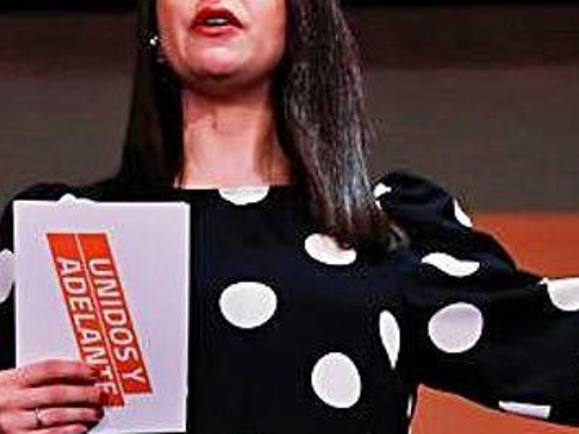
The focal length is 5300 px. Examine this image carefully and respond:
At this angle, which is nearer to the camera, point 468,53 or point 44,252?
point 44,252

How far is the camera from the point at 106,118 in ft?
36.6

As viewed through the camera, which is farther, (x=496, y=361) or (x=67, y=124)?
(x=67, y=124)

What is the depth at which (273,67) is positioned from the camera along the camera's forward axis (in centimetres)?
467

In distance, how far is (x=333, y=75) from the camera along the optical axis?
184 inches

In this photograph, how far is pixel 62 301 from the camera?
4166mm

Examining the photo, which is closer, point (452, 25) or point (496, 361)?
point (496, 361)

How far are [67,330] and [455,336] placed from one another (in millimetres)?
409

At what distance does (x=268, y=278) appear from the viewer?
4359 millimetres

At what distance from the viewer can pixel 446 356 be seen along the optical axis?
445 centimetres

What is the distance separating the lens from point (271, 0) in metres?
4.64

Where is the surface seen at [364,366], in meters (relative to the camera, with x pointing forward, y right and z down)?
(4.35, 0.06, 0.12)

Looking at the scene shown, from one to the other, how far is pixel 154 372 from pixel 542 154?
23.0ft

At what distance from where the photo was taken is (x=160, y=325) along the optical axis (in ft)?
13.8

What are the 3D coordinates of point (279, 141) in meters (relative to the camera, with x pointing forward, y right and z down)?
(4.65, -0.01, -0.07)

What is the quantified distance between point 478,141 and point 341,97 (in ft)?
21.3

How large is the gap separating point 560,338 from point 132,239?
0.44 metres

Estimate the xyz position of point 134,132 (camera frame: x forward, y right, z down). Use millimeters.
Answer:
(4686, -137, -74)

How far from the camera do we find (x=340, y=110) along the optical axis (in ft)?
15.3

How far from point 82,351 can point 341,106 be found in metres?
0.55

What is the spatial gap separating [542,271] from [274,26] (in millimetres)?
6521
